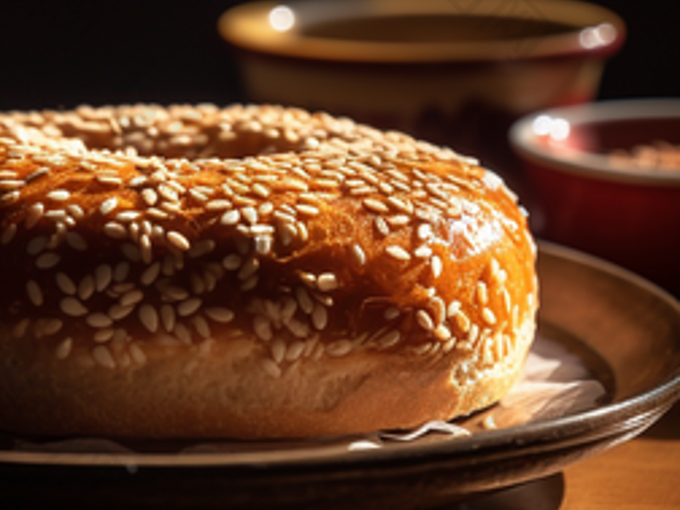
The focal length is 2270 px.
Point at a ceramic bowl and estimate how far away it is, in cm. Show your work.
Pixel: (425, 60)
Edges: (225, 39), (603, 66)
Span in the image = √((603 - 225)² + (66 - 39)²) = 379 px
Physical span ≈ 10.0 cm
Distance = focal length · physical span / span in the image = 2270 · 10.0 / 379 = 59.9 cm
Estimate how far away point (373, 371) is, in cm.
44.3
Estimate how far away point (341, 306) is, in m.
0.443
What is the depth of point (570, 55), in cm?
60.1
